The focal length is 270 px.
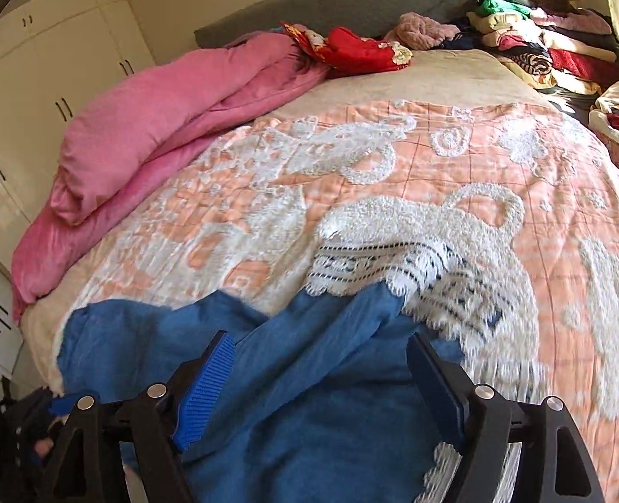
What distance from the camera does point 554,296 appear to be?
154 mm

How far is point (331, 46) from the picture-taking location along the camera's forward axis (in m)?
0.78

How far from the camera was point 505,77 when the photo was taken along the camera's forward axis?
0.58 metres

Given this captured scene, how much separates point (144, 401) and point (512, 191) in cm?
36.0

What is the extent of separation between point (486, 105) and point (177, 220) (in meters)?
0.65

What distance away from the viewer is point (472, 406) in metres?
0.06

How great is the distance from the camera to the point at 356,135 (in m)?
0.43

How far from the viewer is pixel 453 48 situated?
96.8cm

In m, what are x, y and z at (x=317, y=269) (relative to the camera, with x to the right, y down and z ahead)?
(0.007, 0.016, 0.237)

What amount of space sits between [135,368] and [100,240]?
0.49m

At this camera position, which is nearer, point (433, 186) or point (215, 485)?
point (215, 485)

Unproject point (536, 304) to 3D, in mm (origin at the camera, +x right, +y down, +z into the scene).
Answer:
(178, 39, 158)

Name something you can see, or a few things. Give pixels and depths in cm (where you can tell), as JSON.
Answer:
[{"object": "lace hem", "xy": [394, 267]}, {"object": "pants", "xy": [323, 418], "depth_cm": 15.6}, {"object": "pink duvet", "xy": [167, 129], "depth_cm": 50.4}]

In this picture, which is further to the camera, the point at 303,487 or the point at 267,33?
the point at 267,33

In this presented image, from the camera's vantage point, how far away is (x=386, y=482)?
11.9 centimetres

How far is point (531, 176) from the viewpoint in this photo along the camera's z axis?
0.26m

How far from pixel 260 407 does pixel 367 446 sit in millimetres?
74

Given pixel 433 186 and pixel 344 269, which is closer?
pixel 344 269
